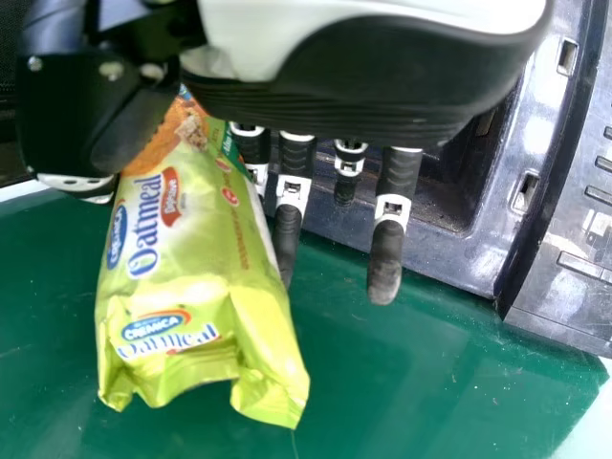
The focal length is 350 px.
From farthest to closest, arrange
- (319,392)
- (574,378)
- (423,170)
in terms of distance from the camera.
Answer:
(423,170) > (574,378) > (319,392)

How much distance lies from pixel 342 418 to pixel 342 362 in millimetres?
32

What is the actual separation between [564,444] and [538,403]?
3.0 cm

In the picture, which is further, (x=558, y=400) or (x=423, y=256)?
(x=423, y=256)

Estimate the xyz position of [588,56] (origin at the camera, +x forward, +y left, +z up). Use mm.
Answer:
(153, -157, 87)

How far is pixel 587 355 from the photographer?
0.620 feet

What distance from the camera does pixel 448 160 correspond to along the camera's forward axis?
0.45 m

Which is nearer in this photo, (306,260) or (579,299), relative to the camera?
(579,299)

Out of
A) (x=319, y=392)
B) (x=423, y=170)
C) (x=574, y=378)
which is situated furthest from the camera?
(x=423, y=170)

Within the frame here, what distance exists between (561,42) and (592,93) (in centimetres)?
4.6

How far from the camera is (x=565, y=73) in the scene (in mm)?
173

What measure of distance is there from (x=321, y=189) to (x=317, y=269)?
0.06 m

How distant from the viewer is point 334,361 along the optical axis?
150mm

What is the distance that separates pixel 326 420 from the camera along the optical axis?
0.385 feet

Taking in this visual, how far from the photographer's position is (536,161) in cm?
19.1

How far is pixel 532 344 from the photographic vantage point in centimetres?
19.3

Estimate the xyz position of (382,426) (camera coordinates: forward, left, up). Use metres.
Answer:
(0.120, -0.025, -0.087)

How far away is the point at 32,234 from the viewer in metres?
0.16

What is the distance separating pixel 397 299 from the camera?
21.5 centimetres

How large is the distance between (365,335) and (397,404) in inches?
1.81

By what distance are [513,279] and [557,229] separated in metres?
0.04

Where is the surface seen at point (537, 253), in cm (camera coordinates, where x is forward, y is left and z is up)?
(17.5, -12.6, -2.7)

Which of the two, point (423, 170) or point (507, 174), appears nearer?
point (507, 174)
